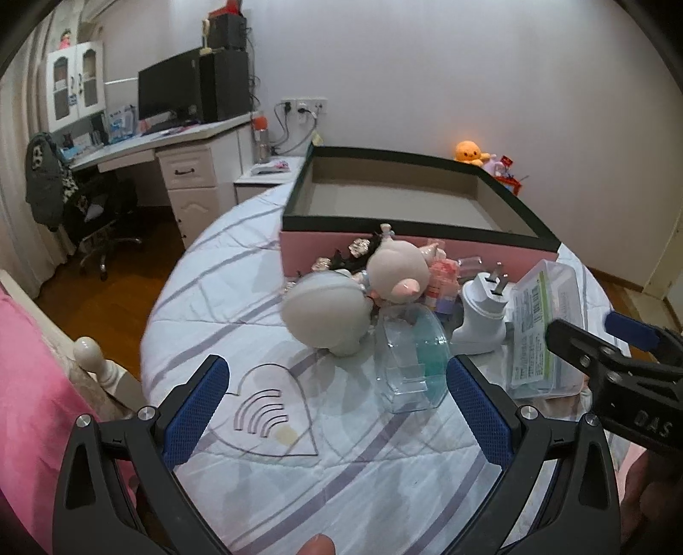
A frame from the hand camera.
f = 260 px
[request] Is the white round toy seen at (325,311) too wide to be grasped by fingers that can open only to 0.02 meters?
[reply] Yep
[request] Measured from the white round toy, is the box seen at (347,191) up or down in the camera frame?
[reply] Up
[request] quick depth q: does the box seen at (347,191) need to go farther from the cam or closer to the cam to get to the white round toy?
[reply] Closer
